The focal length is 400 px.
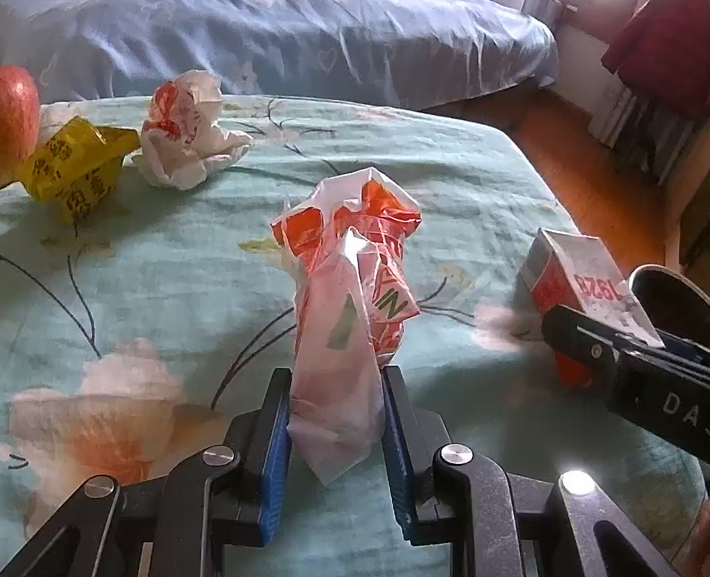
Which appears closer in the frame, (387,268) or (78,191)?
(387,268)

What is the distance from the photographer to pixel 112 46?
0.926ft

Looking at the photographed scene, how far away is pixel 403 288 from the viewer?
4.53 inches

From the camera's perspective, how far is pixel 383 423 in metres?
0.098

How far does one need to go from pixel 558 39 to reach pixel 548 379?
2392mm

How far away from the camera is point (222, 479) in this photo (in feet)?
0.229

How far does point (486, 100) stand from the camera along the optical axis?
100.7 cm

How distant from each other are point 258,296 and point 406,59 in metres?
0.594

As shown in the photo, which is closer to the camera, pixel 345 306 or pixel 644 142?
pixel 345 306

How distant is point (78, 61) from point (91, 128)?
220 mm

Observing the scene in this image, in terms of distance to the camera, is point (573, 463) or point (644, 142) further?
point (644, 142)

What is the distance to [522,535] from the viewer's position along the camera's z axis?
0.064m

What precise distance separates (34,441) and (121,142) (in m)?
0.141

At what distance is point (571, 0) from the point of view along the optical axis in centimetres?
157.0

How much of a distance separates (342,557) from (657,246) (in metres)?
1.592

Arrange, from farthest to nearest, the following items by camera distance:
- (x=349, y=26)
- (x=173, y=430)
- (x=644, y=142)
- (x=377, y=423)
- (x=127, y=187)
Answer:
(x=644, y=142) > (x=349, y=26) > (x=127, y=187) > (x=173, y=430) > (x=377, y=423)

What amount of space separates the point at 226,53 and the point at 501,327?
38.4 cm

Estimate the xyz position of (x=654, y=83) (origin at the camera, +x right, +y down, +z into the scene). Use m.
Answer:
(1.378, -0.914, 1.276)

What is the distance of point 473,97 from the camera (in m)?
0.882

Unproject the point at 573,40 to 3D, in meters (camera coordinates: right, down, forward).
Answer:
(1.242, -1.365, 1.694)

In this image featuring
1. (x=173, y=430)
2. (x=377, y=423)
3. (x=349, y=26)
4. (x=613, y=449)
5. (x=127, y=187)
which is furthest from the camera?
(x=349, y=26)

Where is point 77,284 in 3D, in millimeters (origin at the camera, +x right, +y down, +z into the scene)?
(-123, -1, 149)

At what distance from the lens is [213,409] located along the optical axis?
129mm
